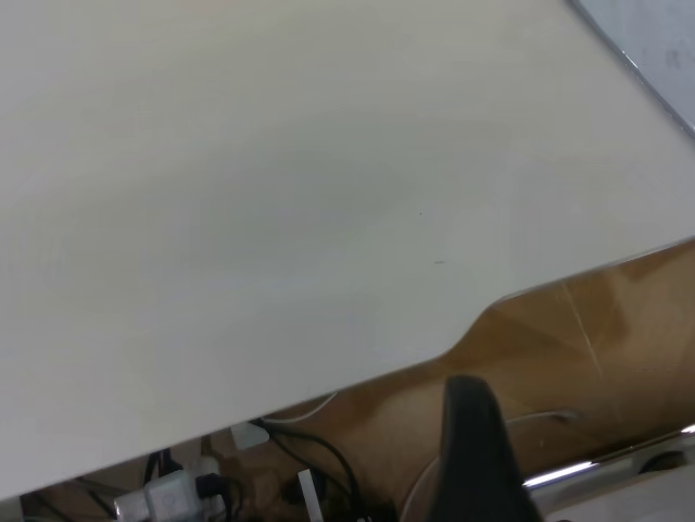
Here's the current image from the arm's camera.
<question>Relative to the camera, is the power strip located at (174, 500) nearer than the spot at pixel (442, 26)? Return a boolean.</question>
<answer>false</answer>
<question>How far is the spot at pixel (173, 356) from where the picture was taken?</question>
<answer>44.6 centimetres</answer>
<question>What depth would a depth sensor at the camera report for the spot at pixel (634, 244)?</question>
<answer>45.4 centimetres</answer>
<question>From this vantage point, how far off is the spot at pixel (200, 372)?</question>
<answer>44.3 centimetres</answer>
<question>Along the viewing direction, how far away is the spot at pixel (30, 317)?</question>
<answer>45.4 centimetres</answer>
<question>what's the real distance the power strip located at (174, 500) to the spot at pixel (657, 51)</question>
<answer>88.5 centimetres</answer>
